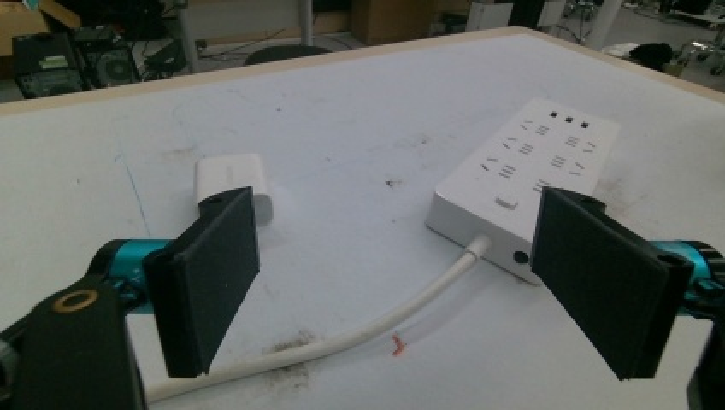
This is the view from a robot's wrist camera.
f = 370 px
Answer this for the image: the spot at (291, 286) closer to the camera than the spot at (378, 111)? Yes or no?
yes
At what distance from the camera does the spot at (235, 161) appear?
25.4 cm
Is the spot at (440, 236) less than 50 cm out from the lens? Yes or no?
yes
Compared to the spot at (214, 222), how much farther from the lens is the spot at (489, 128)?
29.7 cm
Estimate depth: the spot at (365, 115).
38.0 cm
